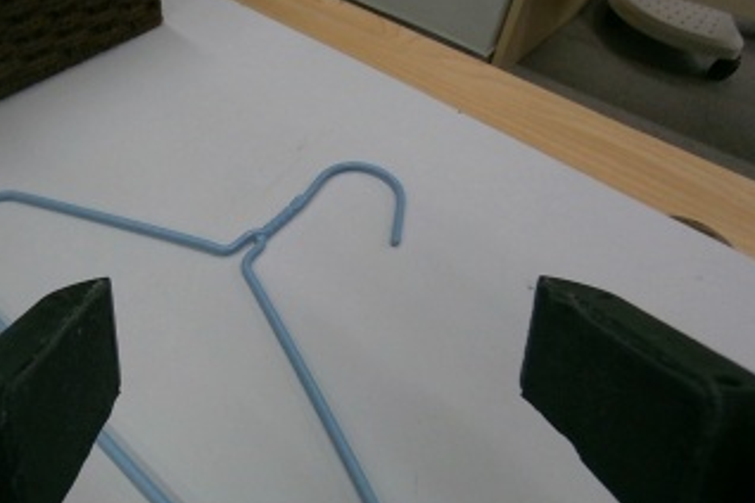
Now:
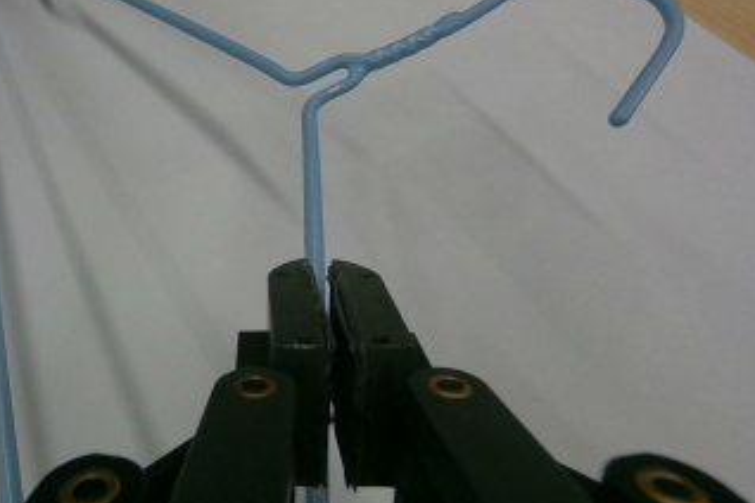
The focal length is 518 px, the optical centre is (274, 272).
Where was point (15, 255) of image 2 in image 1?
hidden
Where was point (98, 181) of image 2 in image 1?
hidden
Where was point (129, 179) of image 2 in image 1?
hidden
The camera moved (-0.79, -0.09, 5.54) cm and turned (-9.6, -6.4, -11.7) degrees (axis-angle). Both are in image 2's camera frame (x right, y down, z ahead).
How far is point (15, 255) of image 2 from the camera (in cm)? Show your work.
Same point in image 1: hidden, so can't triangulate
Estimated depth: about 17.0 cm
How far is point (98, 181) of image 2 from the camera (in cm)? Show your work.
Same point in image 1: hidden, so can't triangulate
Estimated depth: about 18.4 cm
